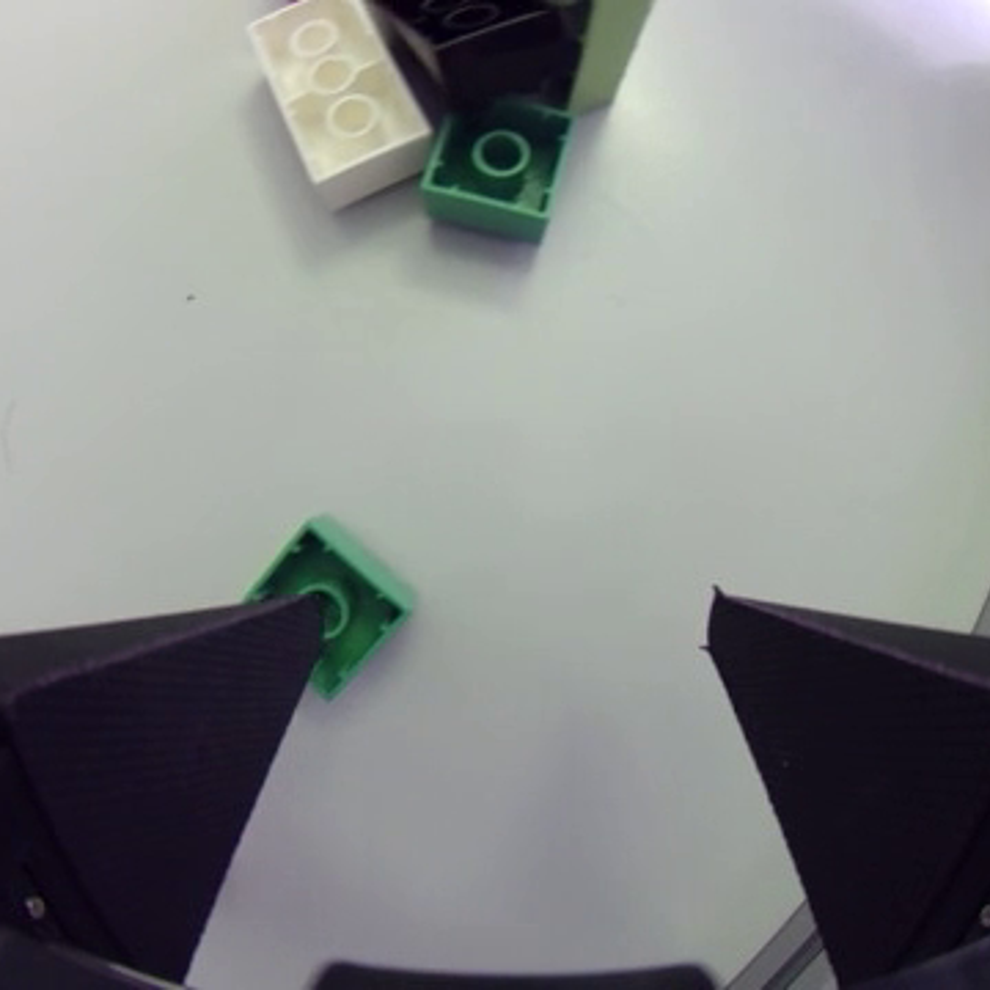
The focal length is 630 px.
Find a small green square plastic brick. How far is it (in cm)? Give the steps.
Location: (323, 567)
Edge pixels: (275, 561), (376, 651)
Apparent size = sqrt((376 - 275)^2 + (651 - 561)^2) = 135 px
Physical size ≈ 3.4 cm
Depth = focal length * physical size / apparent size = 630 * 3.4 / 135 = 15.9 cm
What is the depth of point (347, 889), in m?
0.156
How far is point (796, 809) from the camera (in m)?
0.074
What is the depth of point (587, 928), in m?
0.159
